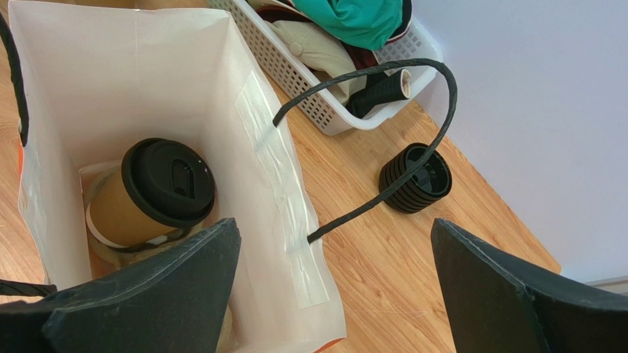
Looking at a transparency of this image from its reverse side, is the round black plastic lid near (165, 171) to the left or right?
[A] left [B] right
B
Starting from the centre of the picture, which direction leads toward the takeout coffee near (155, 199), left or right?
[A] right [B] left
B
